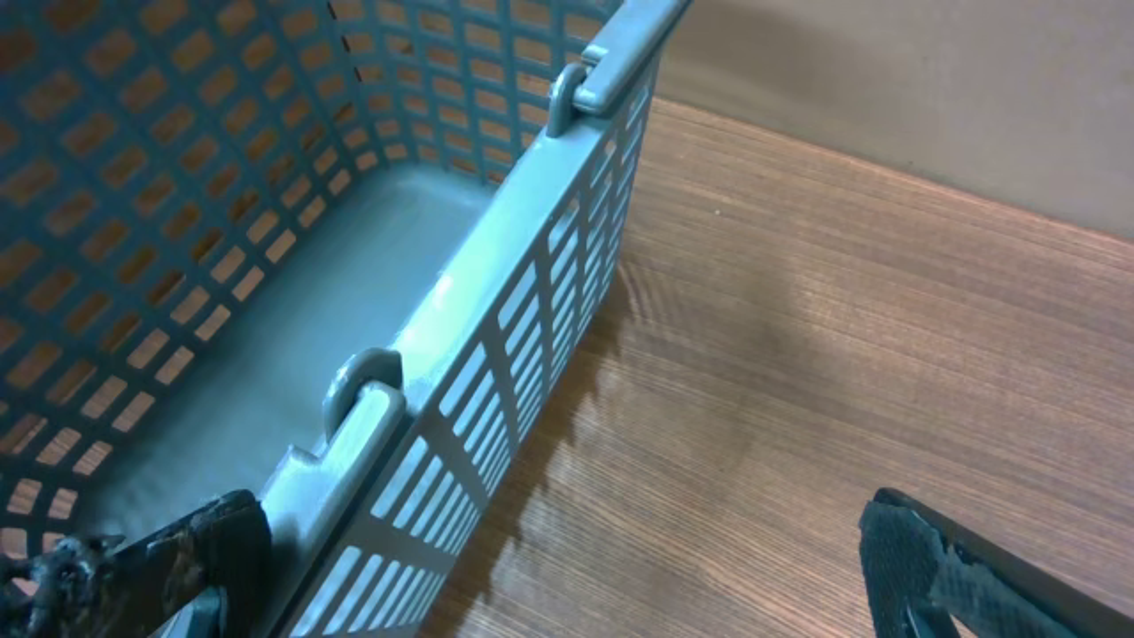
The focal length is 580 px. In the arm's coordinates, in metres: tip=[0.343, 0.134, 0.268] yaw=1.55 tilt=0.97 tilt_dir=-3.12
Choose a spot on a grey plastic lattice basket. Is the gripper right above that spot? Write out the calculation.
Grey plastic lattice basket: at (222, 126)
Going straight down, the gripper lands at: (595, 608)
Gap right in the image ≈ -0.221 m
Gap up in the image ≈ 0.253 m
Image right, in the arm's axes = (cos(yaw), sin(yaw)) = (cos(1.55), sin(1.55)) = (0.021, 1.000)
Image up, in the arm's axes = (-sin(yaw), cos(yaw)) = (-1.000, 0.021)
Move = gap right × image right + gap up × image up = -0.221 × (0.021, 1.000) + 0.253 × (-1.000, 0.021) = (-0.258, -0.216) m
Target = tip + move = (0.343, 0.134) + (-0.258, -0.216) = (0.085, -0.082) m
Length of the move = √((-0.258)² + (-0.216)²) = 0.336 m
Lined up (within 0.02 m)? 0.336 ≥ 0.02, so no
